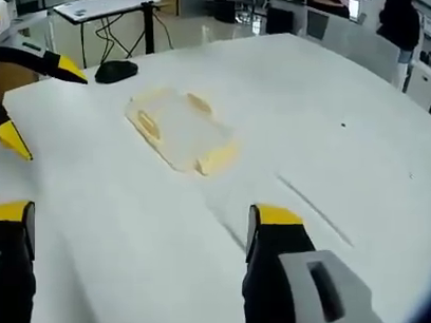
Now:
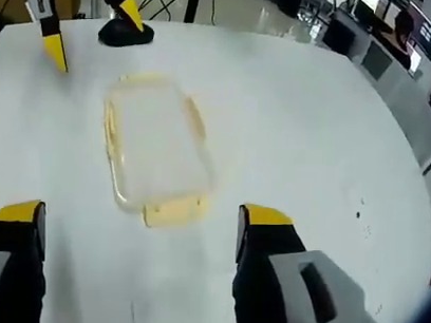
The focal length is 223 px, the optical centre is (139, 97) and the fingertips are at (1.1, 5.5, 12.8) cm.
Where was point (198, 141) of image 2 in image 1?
[207, 116]
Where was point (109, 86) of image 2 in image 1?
[124, 106]
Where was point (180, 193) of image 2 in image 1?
[212, 148]
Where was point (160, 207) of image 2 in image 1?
[208, 158]
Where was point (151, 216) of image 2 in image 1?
[206, 167]
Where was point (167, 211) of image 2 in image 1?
[213, 159]
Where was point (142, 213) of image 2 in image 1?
[195, 169]
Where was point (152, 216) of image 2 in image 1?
[206, 166]
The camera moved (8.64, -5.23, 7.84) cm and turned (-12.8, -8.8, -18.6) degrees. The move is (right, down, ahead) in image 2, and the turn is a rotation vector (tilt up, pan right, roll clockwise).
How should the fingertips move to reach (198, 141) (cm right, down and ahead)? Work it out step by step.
Same point in image 1: (207, 116)
Lens distortion: small
Without the rotation = (207, 116) rotated by (12.8, 8.8, 18.6) degrees = (243, 94)
Disparity in y = 94 − 141 = -47 px
Pixels from centre = 94 − 97 = -3 px
Depth = (focal length × move down − pixels from centre × move ahead) / disparity = (223 × (-5.23) − (-3) × 7.84) / (-47) = (-1166.29 − (-23.52)) / (-47) = -1142.77 / (-47) = 24.3 cm
Right of the camera ≈ 6.6 cm
Down from the camera ≈ 5.1 cm
From the fingertips = (right, down, depth) − fingertips = (6.6, 5.1, 24.3) − (1.1, 5.5, 12.8) = (5.5, -0.4, 11.5) cm
If I closed now, would that point be between the fingertips? no
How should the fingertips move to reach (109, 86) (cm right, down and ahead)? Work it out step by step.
Same point in image 1: (124, 106)
Lens distortion: small
Without the rotation = (124, 106) rotated by (12.8, 8.8, 18.6) degrees = (164, 57)
Disparity in x = 164 − 109 = 55 px
Pixels from centre = 164 − 139 = 25 px
Depth = (focal length × move right − pixels from centre × move ahead) / disparity = (223 × 8.64 − 25 × 7.84) / 55 = (1926.72 − 196) / 55 = 1730.72 / 55 = 31.5 cm
Right of the camera = (x − centre x) × depth / focal length = (109 − 139) × 31.5 / 223 = -4.2 cm
Down from the camera = (y − centre y) × depth / focal length = (86 − 97) × 31.5 / 223 = -1.6 cm
From the fingertips = (right, down, depth) − fingertips = (-4.2, -1.6, 31.5) − (1.1, 5.5, 12.8) = (-5.3, -7.1, 18.7) cm
If I closed now, would that point be between the fingertips? no
